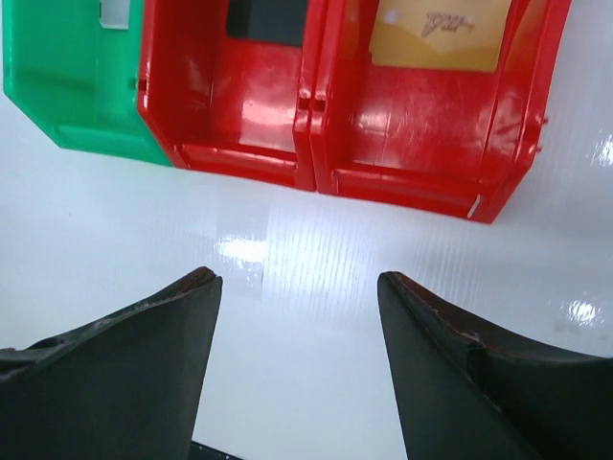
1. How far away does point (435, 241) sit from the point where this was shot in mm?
281 mm
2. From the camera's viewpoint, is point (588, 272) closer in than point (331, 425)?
Yes
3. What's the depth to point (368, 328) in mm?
308 mm
